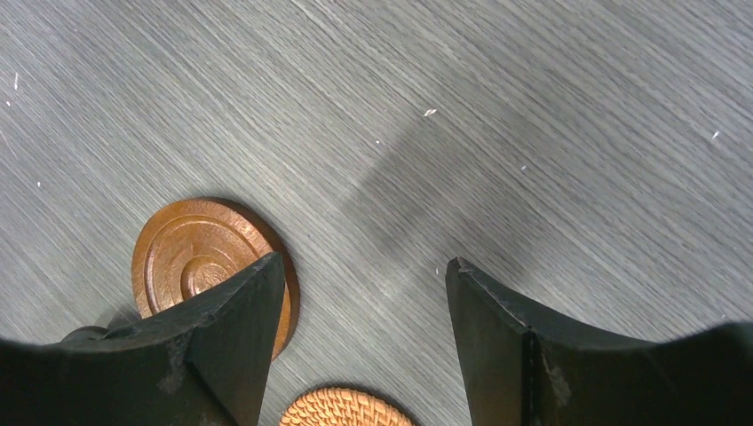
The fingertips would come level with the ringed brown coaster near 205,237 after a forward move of 4.8 centimetres.
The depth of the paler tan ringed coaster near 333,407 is 21.2 centimetres.
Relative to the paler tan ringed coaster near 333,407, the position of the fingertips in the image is higher.
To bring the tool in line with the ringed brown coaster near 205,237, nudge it left.
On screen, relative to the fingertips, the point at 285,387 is lower.
